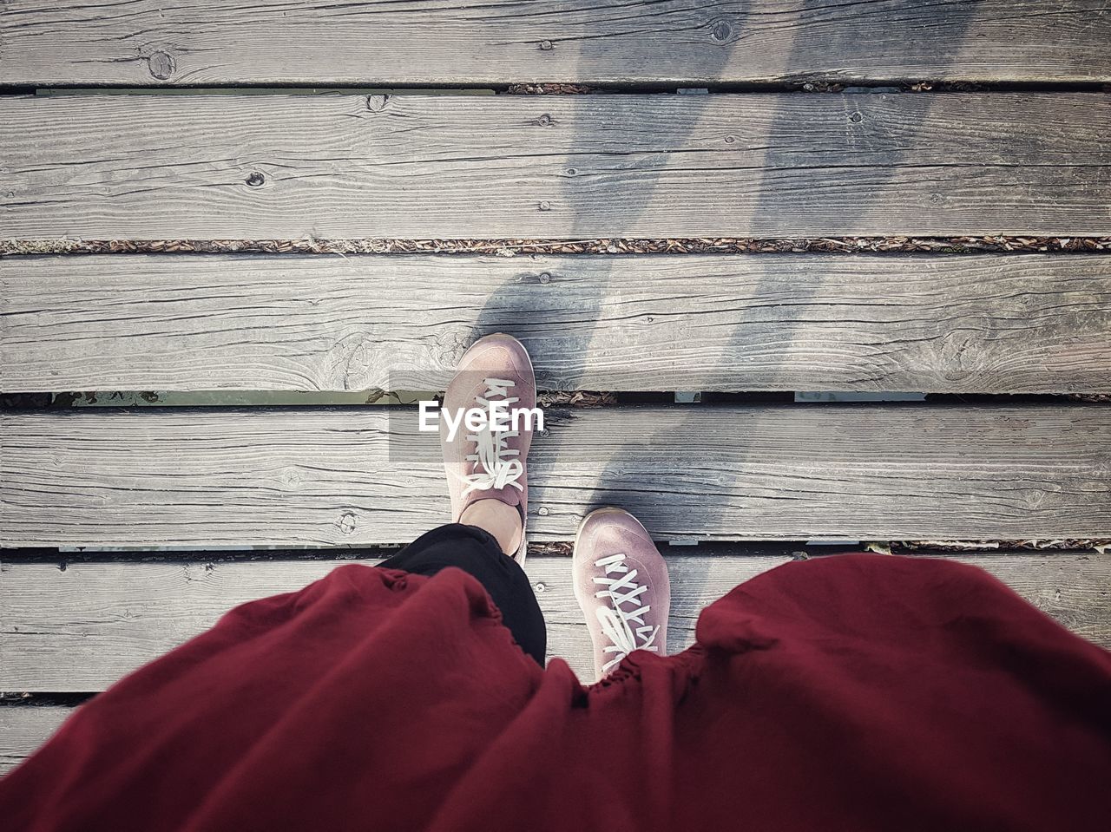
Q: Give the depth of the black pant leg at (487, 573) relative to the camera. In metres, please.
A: about 0.56 metres
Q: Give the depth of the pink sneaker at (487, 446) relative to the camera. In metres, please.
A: about 0.72 metres
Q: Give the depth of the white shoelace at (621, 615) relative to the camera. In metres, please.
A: about 0.72 metres
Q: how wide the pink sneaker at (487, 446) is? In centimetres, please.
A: about 10 centimetres
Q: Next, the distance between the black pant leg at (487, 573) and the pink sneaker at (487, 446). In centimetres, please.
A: about 19 centimetres
